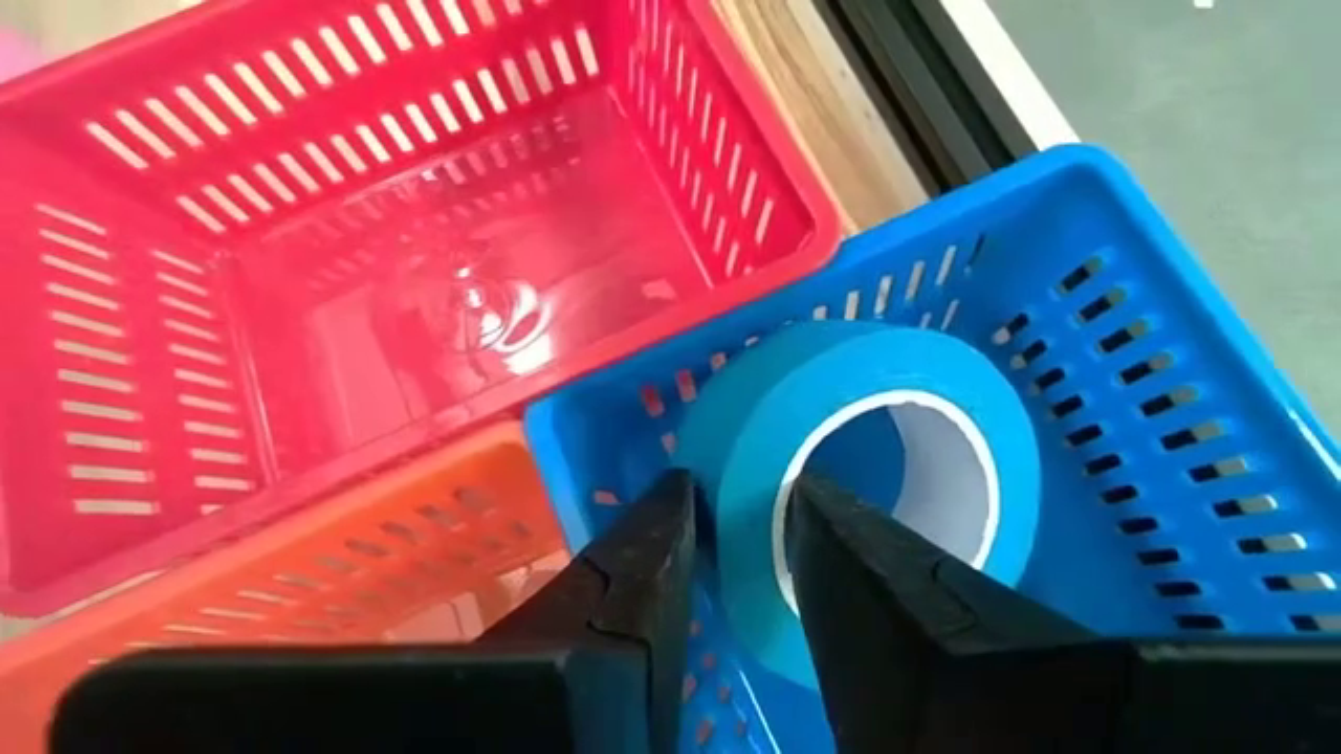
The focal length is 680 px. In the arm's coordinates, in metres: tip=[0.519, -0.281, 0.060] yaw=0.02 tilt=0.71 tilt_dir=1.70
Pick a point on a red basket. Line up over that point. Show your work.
Red basket: pixel (378, 315)
Going straight down, the gripper lands at: (747, 493)
Gap right in the picture ≈ -0.098 m
Gap up in the picture ≈ 0.059 m
Picture right, in the arm's axes = (cos(yaw), sin(yaw)) = (cos(0.02), sin(0.02)) = (1.000, 0.020)
Picture up, in the arm's axes = (-sin(yaw), cos(yaw)) = (-0.020, 1.000)
Move = gap right × picture right + gap up × picture up = -0.098 × (1.000, 0.020) + 0.059 × (-0.020, 1.000) = (-0.099, 0.057) m
New position = tip + move = (0.519, -0.281) + (-0.099, 0.057) = (0.420, -0.224) m
Distance to move = √((-0.099)² + 0.057²) = 0.114 m
Lined up before the move (within 0.02 m)? 0.114 ≥ 0.02, so no
